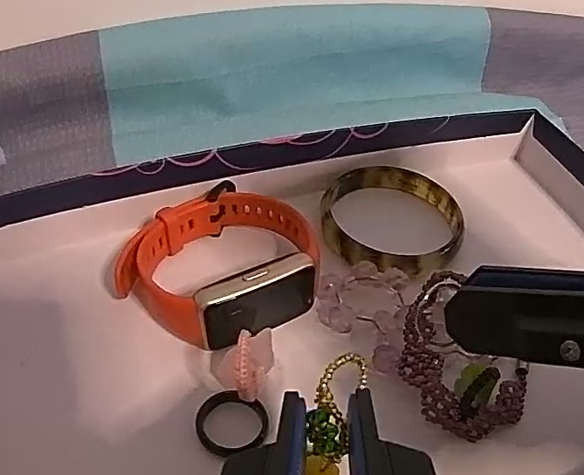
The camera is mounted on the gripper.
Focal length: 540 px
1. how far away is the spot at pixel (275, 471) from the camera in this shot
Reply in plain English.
Seen from the camera, the spot at pixel (275, 471) lies at a depth of 8.9 centimetres.
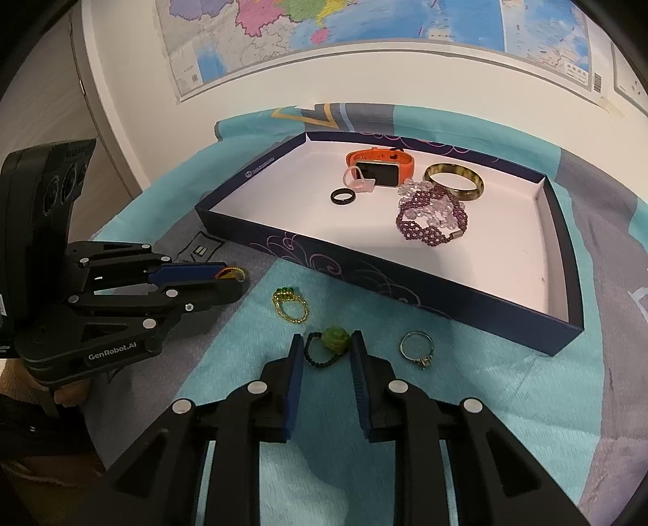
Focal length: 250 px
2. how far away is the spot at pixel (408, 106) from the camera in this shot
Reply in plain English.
Seen from the camera, the spot at pixel (408, 106) lies at a depth of 28.7 centimetres.
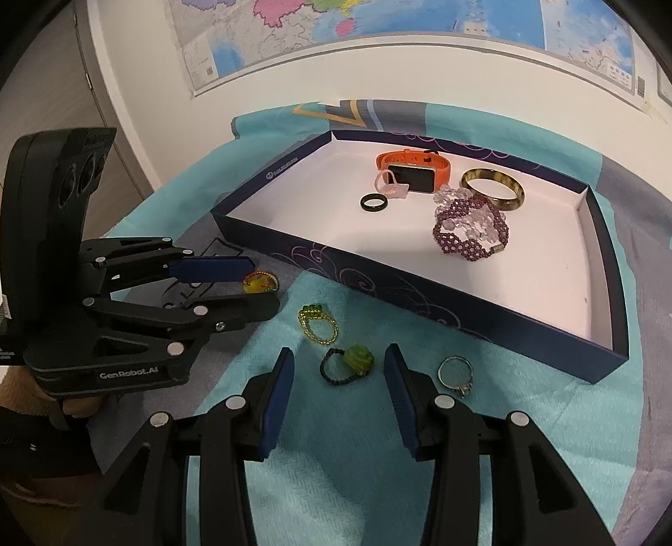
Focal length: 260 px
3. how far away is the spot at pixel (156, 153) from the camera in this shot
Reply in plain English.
Seen from the camera, the spot at pixel (156, 153) lies at a depth of 91.2 centimetres.
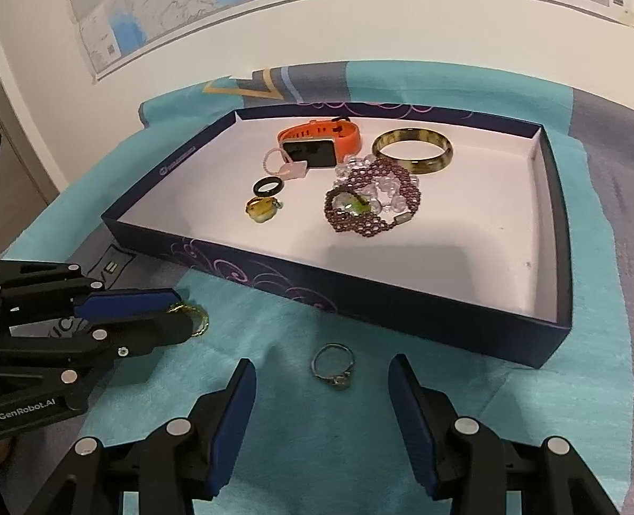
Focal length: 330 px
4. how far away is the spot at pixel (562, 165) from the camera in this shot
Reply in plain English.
Seen from the camera, the spot at pixel (562, 165) lies at a depth of 19.3 centimetres.
